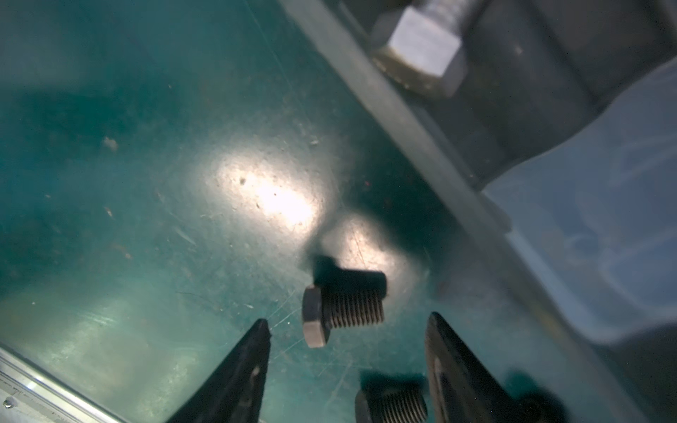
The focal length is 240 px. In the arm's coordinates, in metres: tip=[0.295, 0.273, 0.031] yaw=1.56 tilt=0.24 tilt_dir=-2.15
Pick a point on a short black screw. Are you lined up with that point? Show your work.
Short black screw: pixel (342, 311)
Spot straight below the gripper: (341, 325)
Gap right in the picture ≈ -0.001 m
Gap up in the picture ≈ 0.006 m
Picture right, in the arm's axes = (cos(yaw), sin(yaw)) = (cos(1.56), sin(1.56)) = (0.011, 1.000)
Picture up, in the arm's axes = (-sin(yaw), cos(yaw)) = (-1.000, 0.011)
Move = gap right × picture right + gap up × picture up = -0.001 × (0.011, 1.000) + 0.006 × (-1.000, 0.011) = (-0.006, -0.001) m
New position = tip + move = (0.295, 0.273) + (-0.006, -0.001) = (0.289, 0.272) m
Length of the move = √((-0.006)² + (-0.001)²) = 0.006 m
Lined up (within 0.02 m)? 0.006 < 0.02, so yes
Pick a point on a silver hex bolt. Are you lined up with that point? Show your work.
Silver hex bolt: pixel (421, 55)
Spot straight below the gripper: (341, 325)
Gap right in the picture ≈ 0.020 m
Gap up in the picture ≈ 0.091 m
Picture right, in the arm's axes = (cos(yaw), sin(yaw)) = (cos(1.56), sin(1.56)) = (0.011, 1.000)
Picture up, in the arm's axes = (-sin(yaw), cos(yaw)) = (-1.000, 0.011)
Move = gap right × picture right + gap up × picture up = 0.020 × (0.011, 1.000) + 0.091 × (-1.000, 0.011) = (-0.091, 0.021) m
New position = tip + move = (0.295, 0.273) + (-0.091, 0.021) = (0.204, 0.294) m
Length of the move = √((-0.091)² + 0.021²) = 0.093 m
Lined up (within 0.02 m)? 0.093 ≥ 0.02, so no
